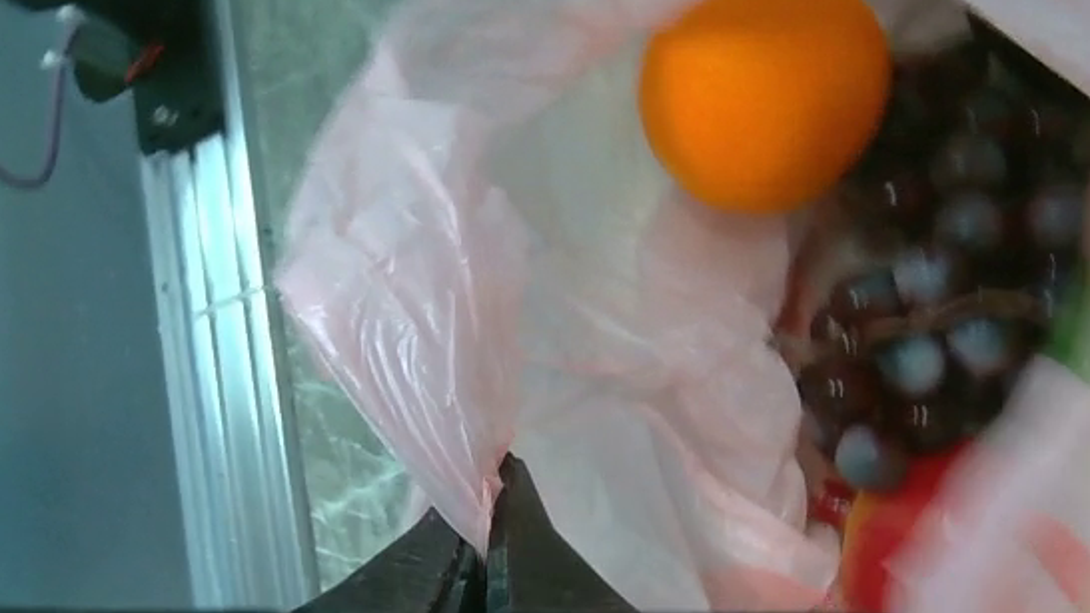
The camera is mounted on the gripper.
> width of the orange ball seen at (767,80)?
~7.4cm.
